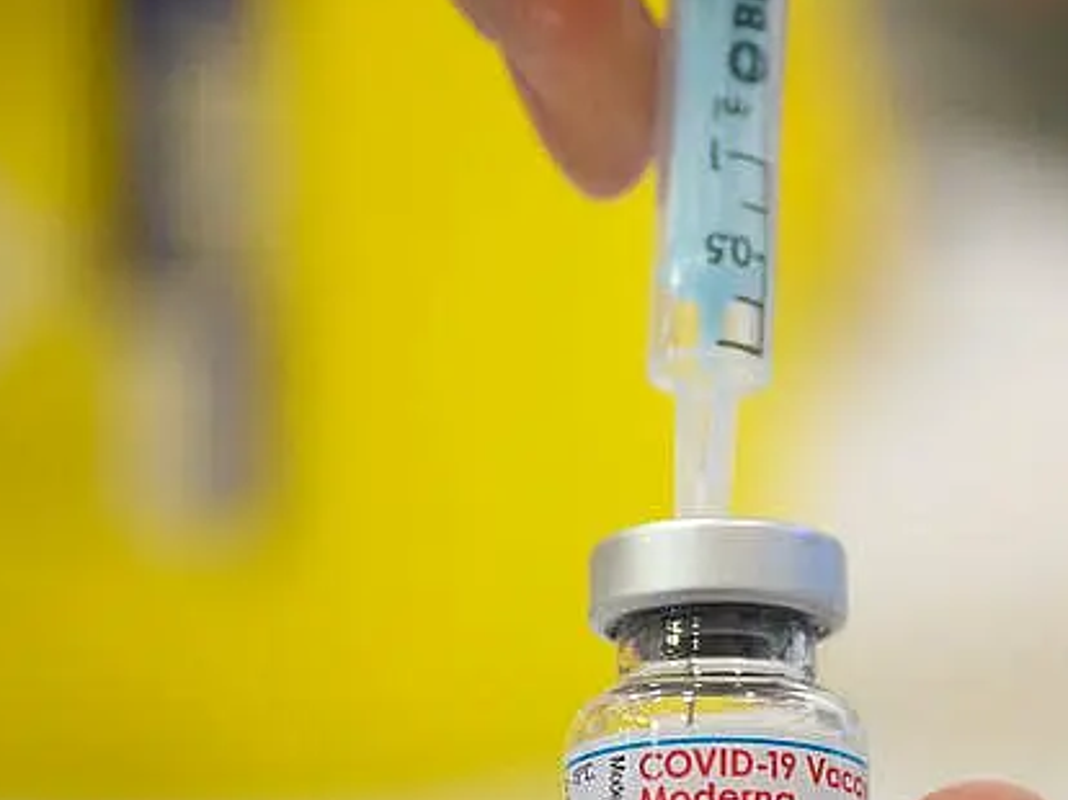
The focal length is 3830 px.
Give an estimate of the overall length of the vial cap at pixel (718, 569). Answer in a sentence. The actual length of the vial cap at pixel (718, 569) is close to 2.0 cm.
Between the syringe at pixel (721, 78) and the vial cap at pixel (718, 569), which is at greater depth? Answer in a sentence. Of the syringe at pixel (721, 78) and the vial cap at pixel (718, 569), the more distant from the viewpoint is the syringe.
